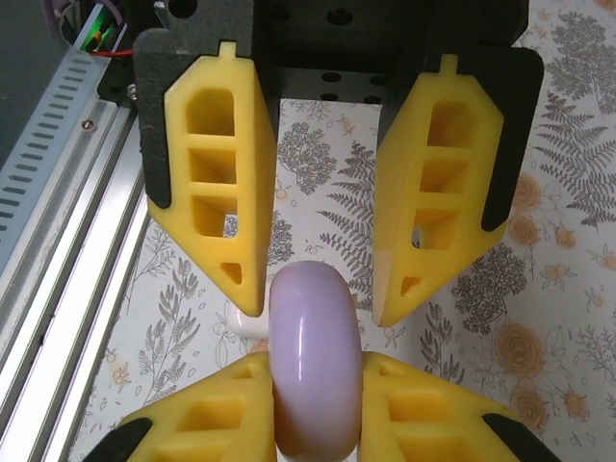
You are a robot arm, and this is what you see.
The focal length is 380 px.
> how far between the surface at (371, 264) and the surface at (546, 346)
15.3 centimetres.
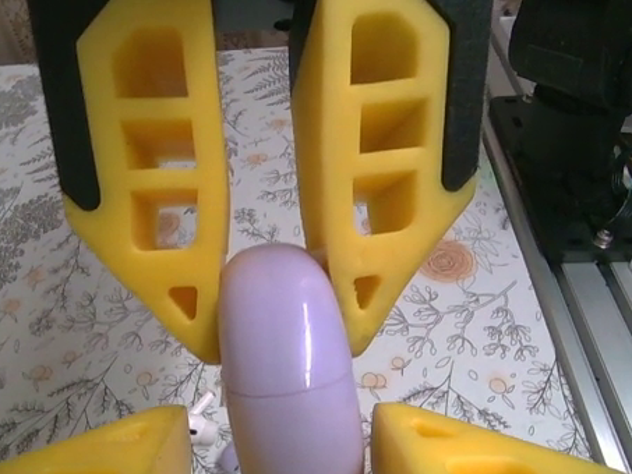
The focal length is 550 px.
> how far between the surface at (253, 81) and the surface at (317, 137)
51.4 centimetres.
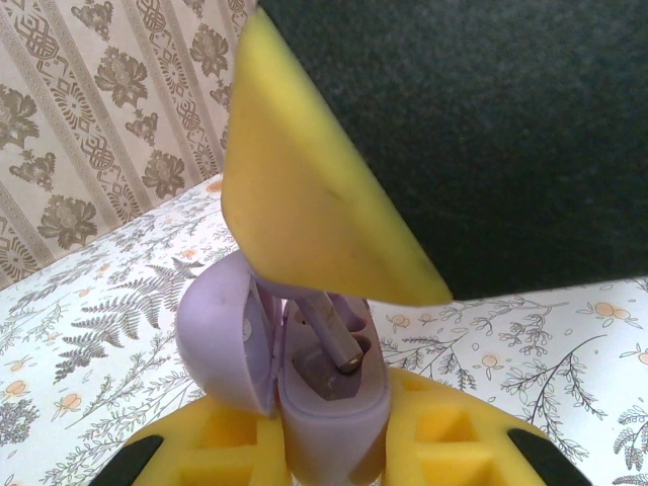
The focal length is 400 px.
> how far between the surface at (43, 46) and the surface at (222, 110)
24.3 centimetres.
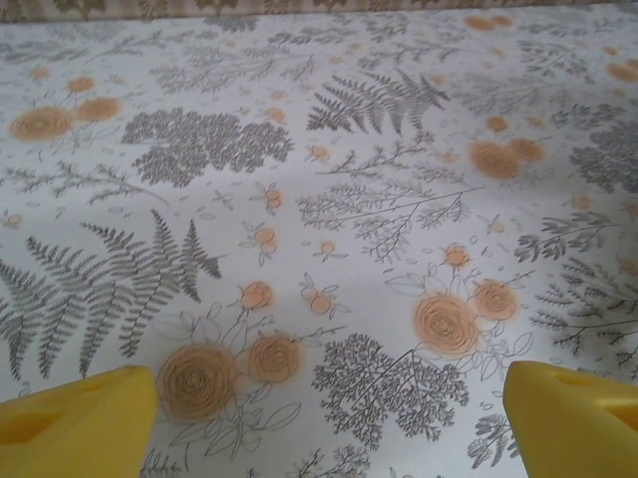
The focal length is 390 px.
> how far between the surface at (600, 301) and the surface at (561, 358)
6.2 centimetres.
